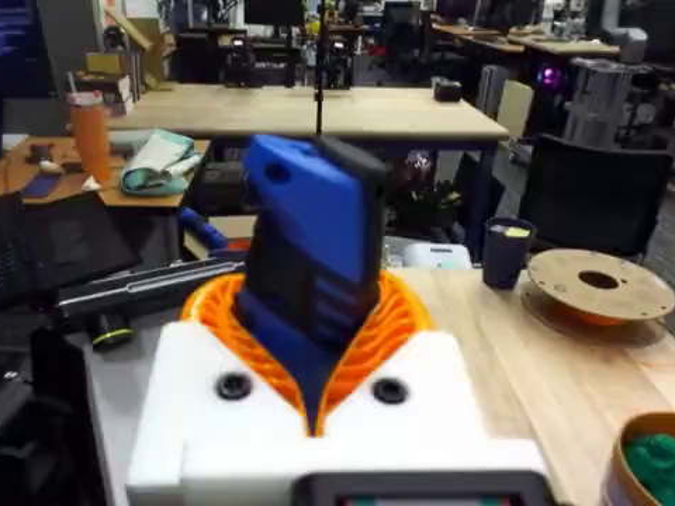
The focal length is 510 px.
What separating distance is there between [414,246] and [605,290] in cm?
42.0

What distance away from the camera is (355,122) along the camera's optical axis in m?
2.323

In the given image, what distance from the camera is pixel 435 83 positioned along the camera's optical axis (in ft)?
9.305

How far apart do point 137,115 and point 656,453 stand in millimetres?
2352

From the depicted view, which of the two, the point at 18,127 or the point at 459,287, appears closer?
the point at 459,287

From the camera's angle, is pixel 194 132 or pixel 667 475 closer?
pixel 667 475

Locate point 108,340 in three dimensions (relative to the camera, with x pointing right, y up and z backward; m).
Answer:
(-0.116, -0.045, -0.254)

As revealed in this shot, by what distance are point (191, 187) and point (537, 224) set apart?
1.263m

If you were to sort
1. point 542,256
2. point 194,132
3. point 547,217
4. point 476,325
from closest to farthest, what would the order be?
1. point 476,325
2. point 542,256
3. point 547,217
4. point 194,132

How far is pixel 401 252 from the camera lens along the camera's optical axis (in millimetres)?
1159

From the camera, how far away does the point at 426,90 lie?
3042 millimetres

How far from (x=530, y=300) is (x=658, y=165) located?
1121mm

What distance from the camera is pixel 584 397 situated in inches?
25.89

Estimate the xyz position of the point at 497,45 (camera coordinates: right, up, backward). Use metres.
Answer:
(1.480, 1.940, -4.889)

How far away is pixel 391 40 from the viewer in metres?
6.017

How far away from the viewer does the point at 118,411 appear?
25.5 cm

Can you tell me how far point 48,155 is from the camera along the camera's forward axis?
1679 mm
